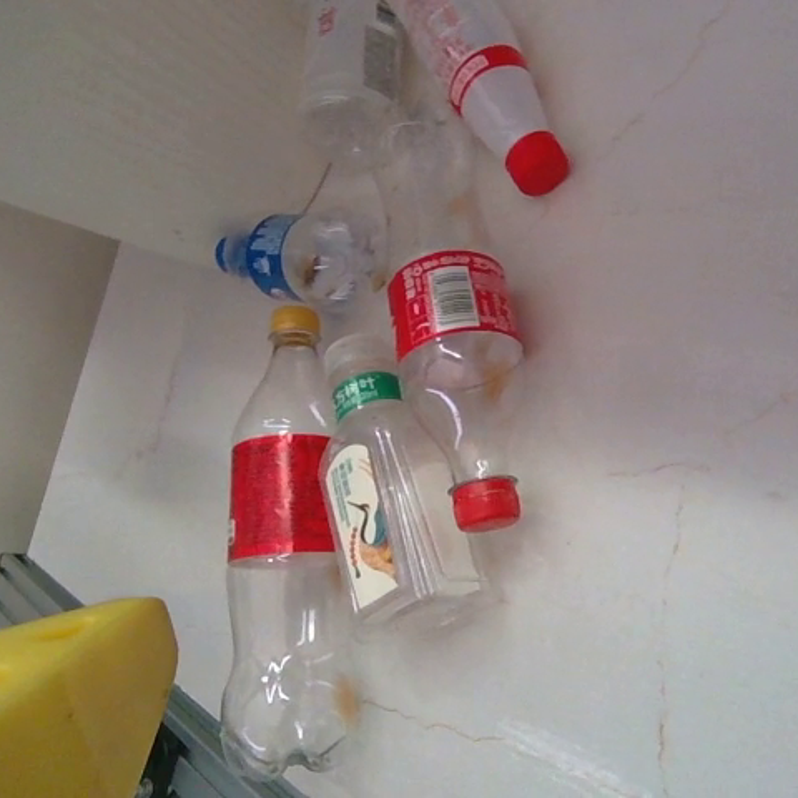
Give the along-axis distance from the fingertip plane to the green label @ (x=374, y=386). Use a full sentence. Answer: The axial distance from the jaws to the green label @ (x=374, y=386) is 0.242 m.
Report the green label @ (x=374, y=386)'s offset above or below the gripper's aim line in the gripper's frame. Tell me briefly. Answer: Move 0.077 m down.
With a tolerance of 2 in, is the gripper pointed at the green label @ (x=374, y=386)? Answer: Nope
